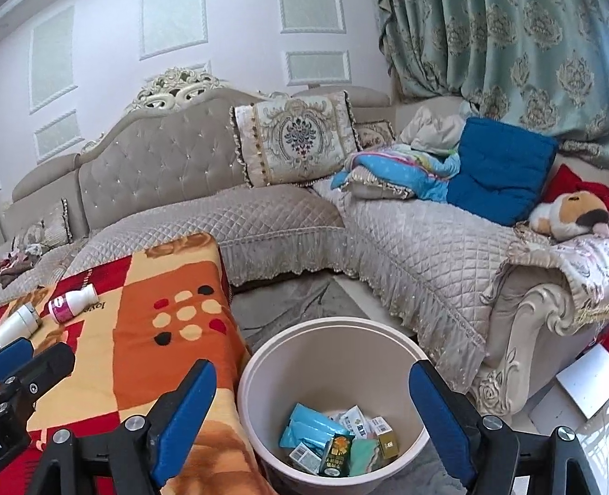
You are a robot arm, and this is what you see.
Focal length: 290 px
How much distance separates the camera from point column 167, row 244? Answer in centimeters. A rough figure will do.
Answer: Approximately 66 cm.
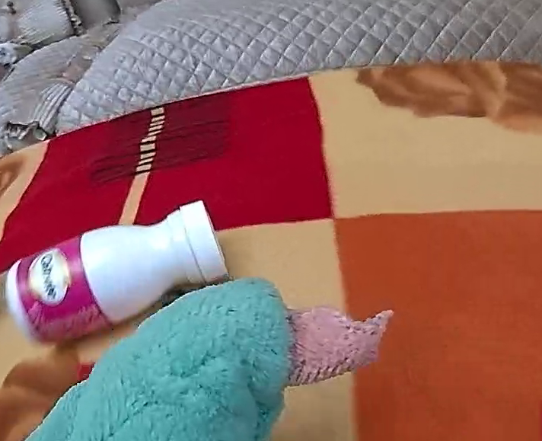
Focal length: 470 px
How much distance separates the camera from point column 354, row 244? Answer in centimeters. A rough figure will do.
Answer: Approximately 23 cm.
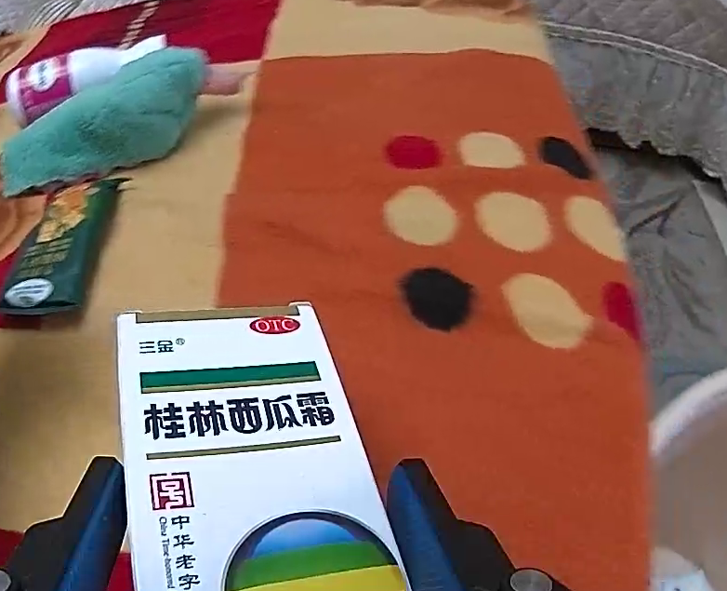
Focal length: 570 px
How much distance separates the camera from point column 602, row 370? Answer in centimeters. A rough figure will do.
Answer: Approximately 19 cm.
